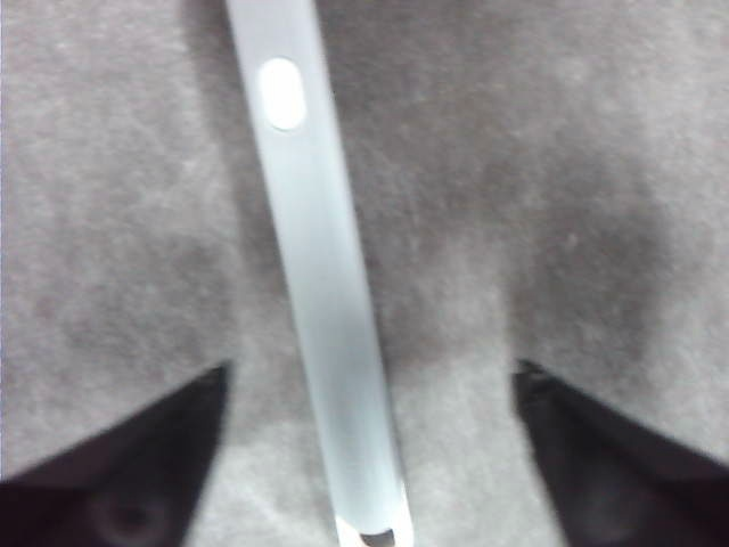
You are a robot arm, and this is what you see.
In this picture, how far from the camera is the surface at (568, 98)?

14.2 centimeters

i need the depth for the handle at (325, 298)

12.7 centimeters

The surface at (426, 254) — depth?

14.3 centimeters

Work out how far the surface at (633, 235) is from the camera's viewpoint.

14.3 centimeters

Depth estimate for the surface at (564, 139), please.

14.2 centimeters

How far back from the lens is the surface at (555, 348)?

14.4 centimeters

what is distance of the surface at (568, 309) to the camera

14.3 centimeters

